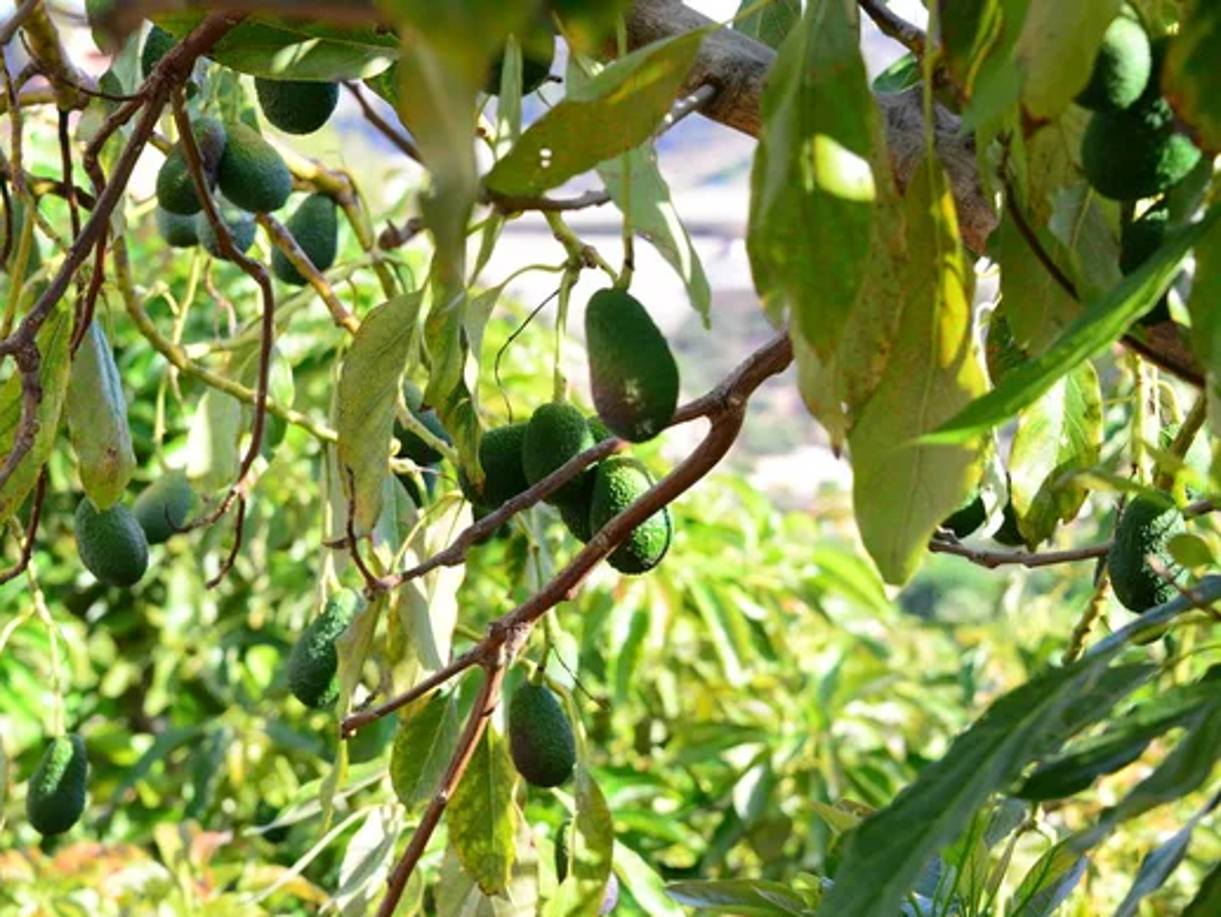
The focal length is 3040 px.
**Question:** If you measured straight from the yellowing leaf at 920,394 to the unripe avocado at 630,366 with a ruler, what would you get?
**Answer:** ~0.9 feet.

**Question:** Looking at this photo, what's the depth of the cluster of avocados at 1132,119?
**Answer:** ~5.5 feet.

**Question:** i need the depth for the yellowing leaf at 920,394
**Answer:** ~5.6 feet.

**Question:** Need the farther of the spot at 1043,3 and the unripe avocado at 630,366 from the camera.
**Answer:** The unripe avocado at 630,366.

**Question:** How far from the camera would you say the spot at 1219,720 is?
**Answer:** ~5.7 feet.

**Question:** Where along the depth axis is the spot at 807,100, counting from the camera?
**Answer:** ~5.4 feet.

**Question:** In this picture, how far from the camera is the spot at 936,387?
**Answer:** ~5.6 feet.

